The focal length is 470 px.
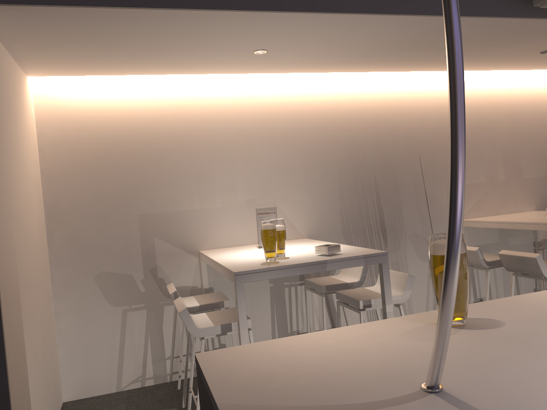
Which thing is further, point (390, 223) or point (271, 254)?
point (390, 223)

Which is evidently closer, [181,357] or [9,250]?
[9,250]

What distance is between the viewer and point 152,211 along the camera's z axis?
4058mm

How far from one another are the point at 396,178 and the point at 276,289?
5.36ft

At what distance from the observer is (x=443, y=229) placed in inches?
192

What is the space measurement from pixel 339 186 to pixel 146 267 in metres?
1.92

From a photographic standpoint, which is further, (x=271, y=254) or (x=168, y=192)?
(x=168, y=192)

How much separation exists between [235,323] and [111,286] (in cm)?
149

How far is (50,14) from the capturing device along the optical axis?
2.57 m

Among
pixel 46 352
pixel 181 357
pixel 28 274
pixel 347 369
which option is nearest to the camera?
pixel 347 369

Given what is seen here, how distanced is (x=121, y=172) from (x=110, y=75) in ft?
2.61

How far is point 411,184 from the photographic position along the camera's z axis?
478 centimetres

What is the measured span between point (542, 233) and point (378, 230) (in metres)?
2.04

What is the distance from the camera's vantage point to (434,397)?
877 mm

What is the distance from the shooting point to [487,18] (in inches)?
129

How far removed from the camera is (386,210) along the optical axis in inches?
185

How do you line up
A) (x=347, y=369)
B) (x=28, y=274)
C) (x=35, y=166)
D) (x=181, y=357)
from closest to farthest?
(x=347, y=369)
(x=28, y=274)
(x=35, y=166)
(x=181, y=357)

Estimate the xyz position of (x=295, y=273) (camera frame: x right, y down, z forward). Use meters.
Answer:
(0.13, 0.41, 2.84)

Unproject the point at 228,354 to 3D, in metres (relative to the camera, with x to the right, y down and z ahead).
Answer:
(-0.12, 0.39, 1.23)

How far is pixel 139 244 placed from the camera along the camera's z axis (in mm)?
4024

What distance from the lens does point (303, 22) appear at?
3048 mm

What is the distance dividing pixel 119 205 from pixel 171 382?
5.19ft

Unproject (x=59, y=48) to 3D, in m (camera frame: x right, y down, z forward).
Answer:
(-1.41, -1.03, 3.12)
